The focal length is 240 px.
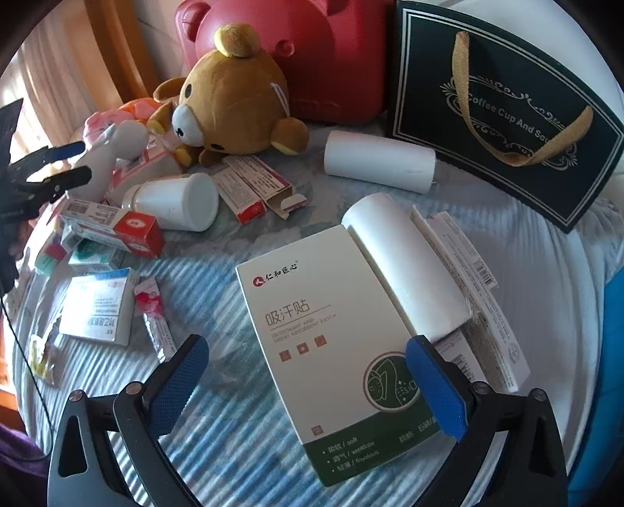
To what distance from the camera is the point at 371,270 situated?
135mm

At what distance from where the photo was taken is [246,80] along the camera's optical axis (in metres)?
0.148

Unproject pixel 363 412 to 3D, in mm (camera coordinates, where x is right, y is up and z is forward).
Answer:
(27, -70, 99)

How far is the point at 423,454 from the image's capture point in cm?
10.5

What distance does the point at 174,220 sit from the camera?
0.178 metres

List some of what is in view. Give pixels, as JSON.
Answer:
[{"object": "dark gift bag", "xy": [507, 105]}]

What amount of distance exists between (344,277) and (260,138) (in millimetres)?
152

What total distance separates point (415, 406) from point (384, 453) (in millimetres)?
29

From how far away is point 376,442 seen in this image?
9.0 centimetres

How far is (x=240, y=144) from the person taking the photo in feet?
0.650

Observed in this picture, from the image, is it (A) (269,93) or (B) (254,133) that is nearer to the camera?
(A) (269,93)

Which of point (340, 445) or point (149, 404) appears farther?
point (340, 445)

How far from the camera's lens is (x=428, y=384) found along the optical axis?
0.274 ft

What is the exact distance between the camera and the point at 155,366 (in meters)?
0.151

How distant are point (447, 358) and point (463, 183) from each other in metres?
0.195

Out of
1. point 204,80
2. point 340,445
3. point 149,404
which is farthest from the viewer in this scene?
point 204,80

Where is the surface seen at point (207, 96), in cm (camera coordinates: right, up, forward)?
(-8.3, 14.1, 15.1)

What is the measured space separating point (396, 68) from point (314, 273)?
8.68 inches
